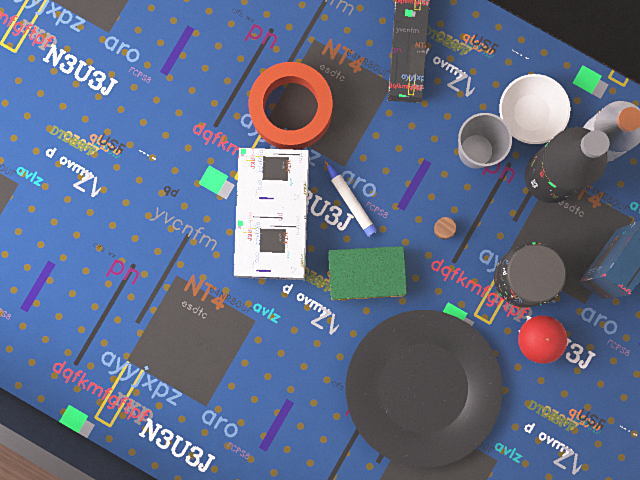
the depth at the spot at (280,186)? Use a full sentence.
The range from the camera to the spot at (280,186) is 5.6ft.
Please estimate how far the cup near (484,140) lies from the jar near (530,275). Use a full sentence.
The direct distance between the cup near (484,140) and the jar near (530,275) works out to 0.8ft.
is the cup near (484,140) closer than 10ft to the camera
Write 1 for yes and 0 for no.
1
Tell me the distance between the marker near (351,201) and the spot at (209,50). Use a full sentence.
The 3D distance between the marker near (351,201) and the spot at (209,50) comes to 1.0ft.
